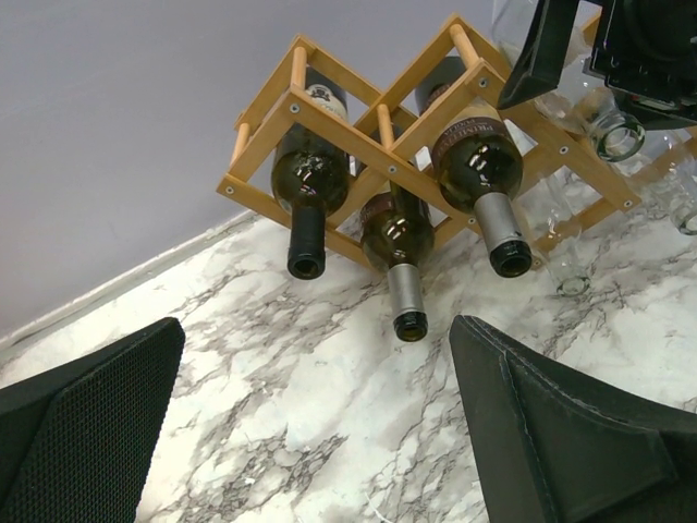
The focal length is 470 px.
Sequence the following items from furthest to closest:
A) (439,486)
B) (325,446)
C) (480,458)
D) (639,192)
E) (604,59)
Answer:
(639,192) > (325,446) > (439,486) > (604,59) > (480,458)

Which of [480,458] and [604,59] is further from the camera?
[604,59]

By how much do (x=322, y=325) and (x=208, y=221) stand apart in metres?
0.25

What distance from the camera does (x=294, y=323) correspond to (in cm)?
51.8

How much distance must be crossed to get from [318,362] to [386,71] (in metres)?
0.46

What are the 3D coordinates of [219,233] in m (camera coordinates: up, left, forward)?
(0.038, 0.176, 0.641)

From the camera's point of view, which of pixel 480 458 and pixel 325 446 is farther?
pixel 325 446

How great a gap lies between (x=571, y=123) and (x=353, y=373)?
0.30 metres

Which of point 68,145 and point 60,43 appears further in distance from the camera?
point 68,145

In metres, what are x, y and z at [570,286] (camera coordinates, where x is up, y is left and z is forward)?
(-0.026, -0.235, 0.504)

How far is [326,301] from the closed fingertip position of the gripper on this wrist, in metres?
0.39

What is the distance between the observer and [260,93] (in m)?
0.49

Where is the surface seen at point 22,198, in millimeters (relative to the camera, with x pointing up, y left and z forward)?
(66, 347, 490)

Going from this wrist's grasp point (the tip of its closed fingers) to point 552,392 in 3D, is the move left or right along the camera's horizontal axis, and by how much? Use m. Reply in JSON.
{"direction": "right", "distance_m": 0.048}

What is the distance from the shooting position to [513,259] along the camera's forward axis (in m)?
0.34

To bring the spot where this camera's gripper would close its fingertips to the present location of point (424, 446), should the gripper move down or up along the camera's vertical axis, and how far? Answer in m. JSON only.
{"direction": "down", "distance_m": 0.139}

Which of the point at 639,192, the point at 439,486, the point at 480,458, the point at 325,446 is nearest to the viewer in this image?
the point at 480,458

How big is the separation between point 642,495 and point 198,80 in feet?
1.89

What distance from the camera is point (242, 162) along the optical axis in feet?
1.41

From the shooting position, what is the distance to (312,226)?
383 mm

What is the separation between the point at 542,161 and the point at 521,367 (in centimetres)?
37.4

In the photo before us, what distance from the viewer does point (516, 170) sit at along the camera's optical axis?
396mm

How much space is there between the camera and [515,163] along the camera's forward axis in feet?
1.30

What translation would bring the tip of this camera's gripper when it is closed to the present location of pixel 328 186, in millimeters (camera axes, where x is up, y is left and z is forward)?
(86, 8, 269)

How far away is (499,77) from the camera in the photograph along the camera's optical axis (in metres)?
0.37

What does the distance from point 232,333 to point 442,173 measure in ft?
0.92

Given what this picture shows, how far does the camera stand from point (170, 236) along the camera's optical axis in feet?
2.05
